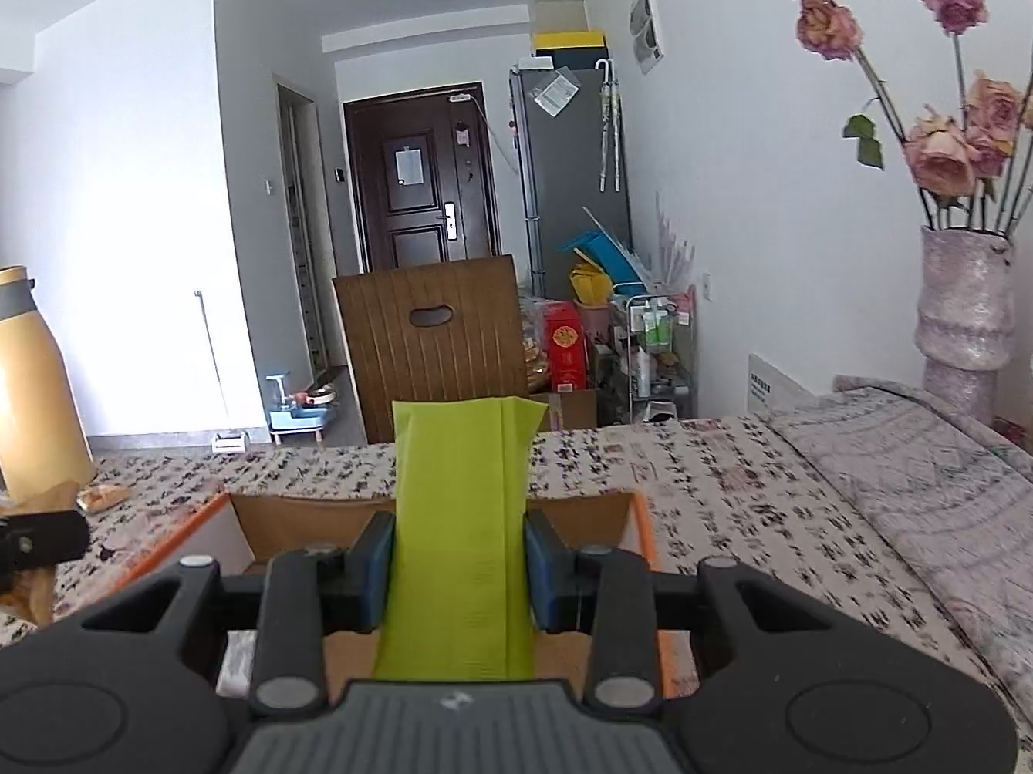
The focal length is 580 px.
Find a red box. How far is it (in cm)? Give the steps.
Position in the image: (562, 321)
Edge pixels: (560, 302), (570, 391)
Size in pixels = sqrt((570 - 560)^2 + (391 - 302)^2) = 90 px
True size ≈ 30.6 cm
Depth = focal length * true size / size in pixels = 580 * 30.6 / 90 = 197.2 cm
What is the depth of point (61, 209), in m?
2.53
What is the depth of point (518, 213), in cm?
447.0
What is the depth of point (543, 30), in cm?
310.7
